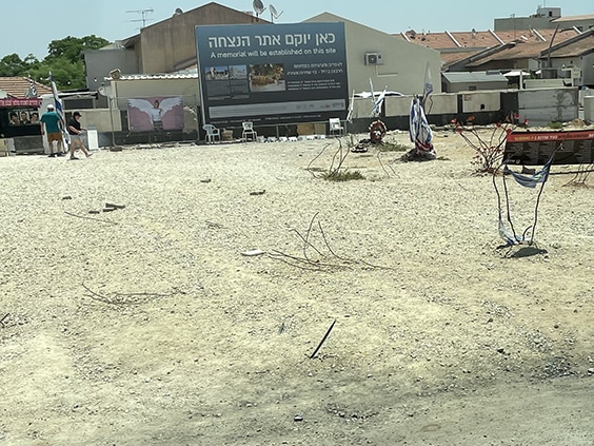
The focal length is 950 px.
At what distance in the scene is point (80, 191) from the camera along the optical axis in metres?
19.1

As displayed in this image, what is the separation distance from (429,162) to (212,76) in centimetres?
1734

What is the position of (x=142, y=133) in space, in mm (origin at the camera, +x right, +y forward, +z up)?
(-5750, 36565, 3357)

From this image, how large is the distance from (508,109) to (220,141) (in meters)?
11.4

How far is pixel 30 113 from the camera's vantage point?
3229 centimetres

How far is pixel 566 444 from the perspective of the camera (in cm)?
593

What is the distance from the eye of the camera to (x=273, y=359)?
811cm

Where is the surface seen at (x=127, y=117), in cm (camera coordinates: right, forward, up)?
(-626, 3638, 392)

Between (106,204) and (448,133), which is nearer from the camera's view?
(106,204)

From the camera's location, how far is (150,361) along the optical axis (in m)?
8.22

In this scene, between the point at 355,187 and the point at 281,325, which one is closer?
the point at 281,325

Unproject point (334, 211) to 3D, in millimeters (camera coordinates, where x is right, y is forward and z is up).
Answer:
(633, 15844, 192)

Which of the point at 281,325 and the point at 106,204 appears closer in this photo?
the point at 281,325

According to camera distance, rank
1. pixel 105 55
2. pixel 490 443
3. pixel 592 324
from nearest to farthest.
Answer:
pixel 490 443
pixel 592 324
pixel 105 55

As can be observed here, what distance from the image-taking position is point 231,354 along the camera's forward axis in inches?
325

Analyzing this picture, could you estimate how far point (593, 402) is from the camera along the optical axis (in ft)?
22.0

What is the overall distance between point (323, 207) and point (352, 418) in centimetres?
968

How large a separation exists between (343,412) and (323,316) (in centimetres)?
223

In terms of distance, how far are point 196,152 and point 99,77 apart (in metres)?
38.1

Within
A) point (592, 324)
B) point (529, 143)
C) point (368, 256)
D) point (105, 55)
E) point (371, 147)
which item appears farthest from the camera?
point (105, 55)

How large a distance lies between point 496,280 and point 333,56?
31925mm

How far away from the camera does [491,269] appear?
1088 centimetres

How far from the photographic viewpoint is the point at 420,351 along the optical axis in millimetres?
8070
